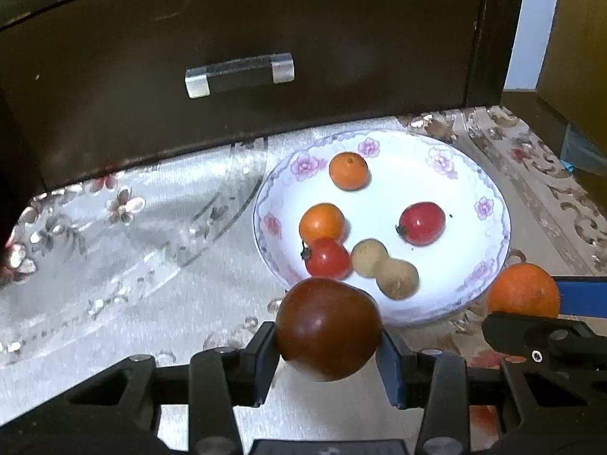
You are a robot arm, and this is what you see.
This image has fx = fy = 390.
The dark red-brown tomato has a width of 4 centimetres.
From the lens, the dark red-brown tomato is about 13 centimetres away.
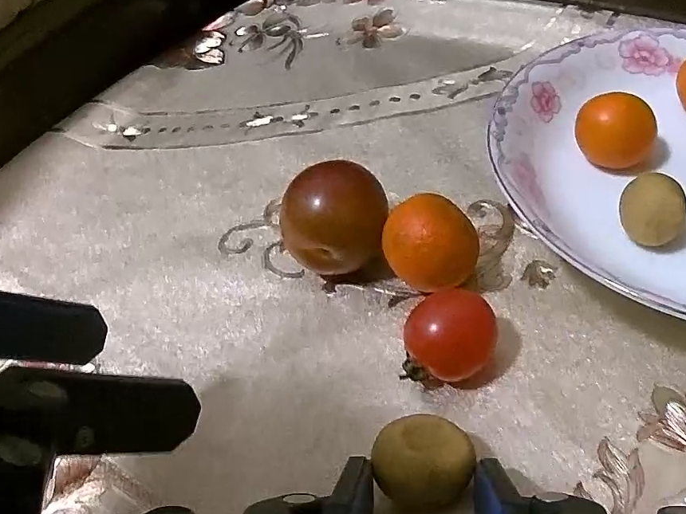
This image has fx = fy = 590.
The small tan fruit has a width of 3 centimetres.
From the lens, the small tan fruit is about 14 centimetres away.
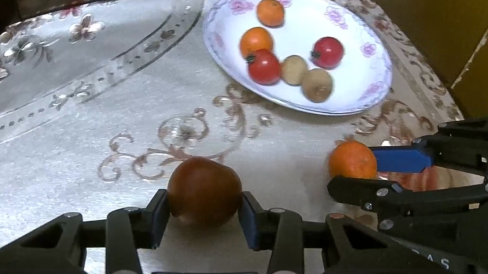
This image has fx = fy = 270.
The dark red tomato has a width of 4 centimetres.
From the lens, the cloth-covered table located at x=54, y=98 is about 22 centimetres away.
